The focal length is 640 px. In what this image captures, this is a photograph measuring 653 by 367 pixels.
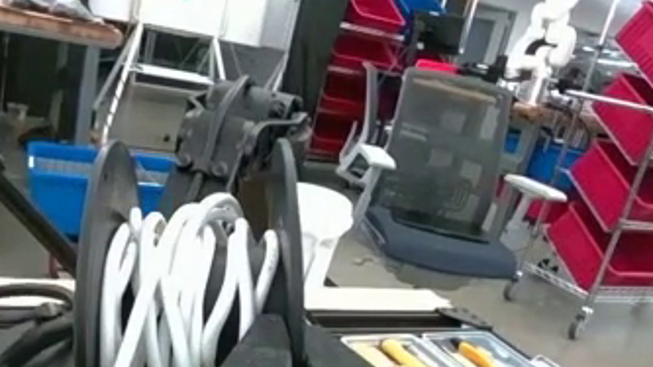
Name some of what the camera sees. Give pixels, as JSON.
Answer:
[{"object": "black reel", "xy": [285, 240]}]

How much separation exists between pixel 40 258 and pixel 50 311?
6.280 ft

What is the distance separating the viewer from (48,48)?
2.983 metres

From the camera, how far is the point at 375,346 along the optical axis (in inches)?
31.06

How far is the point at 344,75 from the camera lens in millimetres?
4869

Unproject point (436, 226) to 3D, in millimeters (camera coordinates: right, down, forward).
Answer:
(410, 171, 2520)

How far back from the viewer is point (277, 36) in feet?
17.227

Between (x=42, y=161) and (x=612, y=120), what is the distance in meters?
2.576

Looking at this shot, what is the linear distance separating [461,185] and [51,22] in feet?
5.507

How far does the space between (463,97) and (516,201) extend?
49.6cm

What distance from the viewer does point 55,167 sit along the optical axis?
1.985 m

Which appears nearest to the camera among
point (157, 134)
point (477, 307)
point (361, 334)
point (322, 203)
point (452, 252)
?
point (361, 334)

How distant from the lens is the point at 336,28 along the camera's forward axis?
4771mm

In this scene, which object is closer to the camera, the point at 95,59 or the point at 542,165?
the point at 95,59

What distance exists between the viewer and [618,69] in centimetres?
335.9

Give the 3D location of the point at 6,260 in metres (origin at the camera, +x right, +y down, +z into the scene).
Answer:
(-1.224, 0.289, 2.266)

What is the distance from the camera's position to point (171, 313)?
0.107 m

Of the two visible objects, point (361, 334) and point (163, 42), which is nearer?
point (361, 334)
